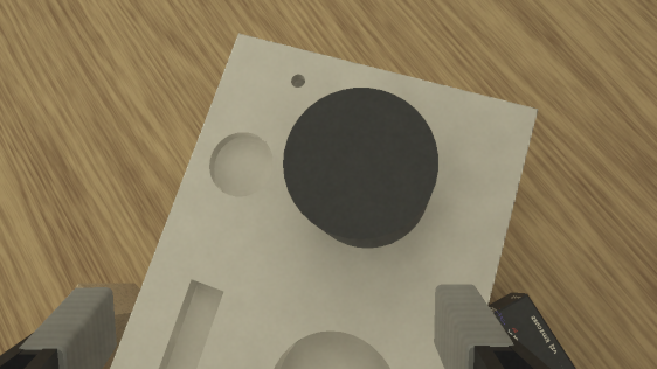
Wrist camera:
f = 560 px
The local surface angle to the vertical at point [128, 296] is 0 degrees.
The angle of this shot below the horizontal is 78 degrees.
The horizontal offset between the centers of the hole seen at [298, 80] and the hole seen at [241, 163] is 46 millimeters.
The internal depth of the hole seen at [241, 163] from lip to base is 7 millimeters.
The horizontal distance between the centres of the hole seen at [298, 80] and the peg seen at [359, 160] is 57 millimeters.
